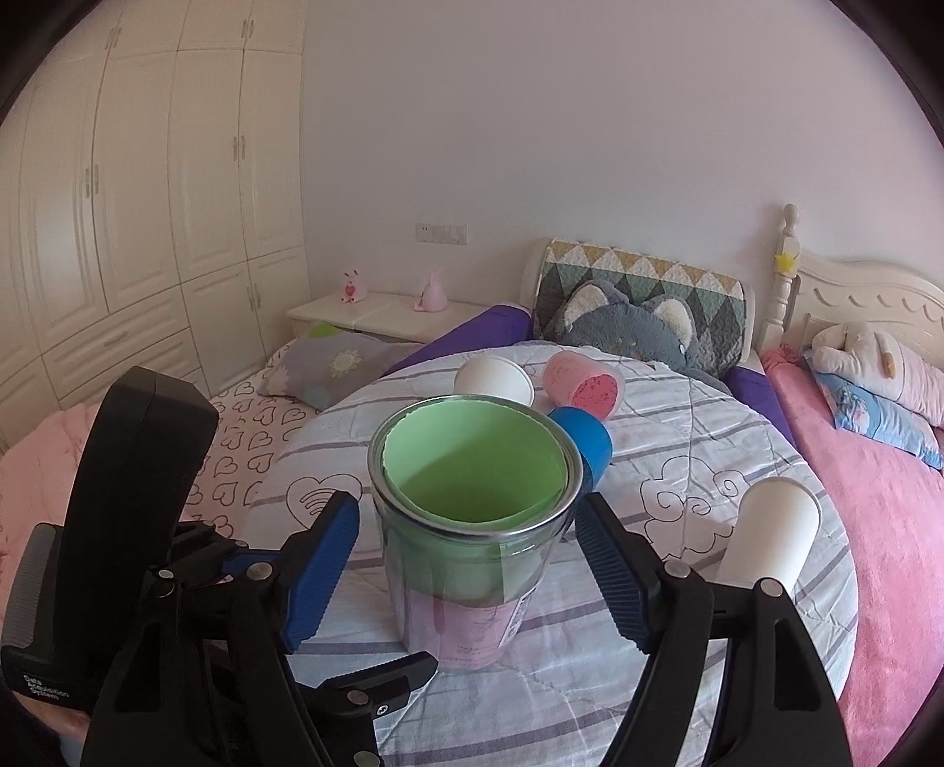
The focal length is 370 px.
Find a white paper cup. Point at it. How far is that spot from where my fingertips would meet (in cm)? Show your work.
Where the fingertips would meet: at (468, 505), depth ≈ 12.9 cm
White paper cup: at (493, 376), depth ≈ 30.0 cm
Forward = object depth - fingertip depth = 30.0 - 12.9 = 17.1 cm
Right of the fingertips ≈ 2.2 cm
Down from the fingertips ≈ -6.0 cm
Total distance = √(forward² + right² + down²) = √(17.1² + 2.2² + (-6.0)²) = 18.3 cm
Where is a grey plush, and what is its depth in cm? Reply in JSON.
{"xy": [620, 328], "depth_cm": 88.0}
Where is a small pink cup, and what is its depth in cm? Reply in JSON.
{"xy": [582, 382], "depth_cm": 32.1}
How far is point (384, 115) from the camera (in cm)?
122.8
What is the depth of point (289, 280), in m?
1.811
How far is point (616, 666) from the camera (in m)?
0.149
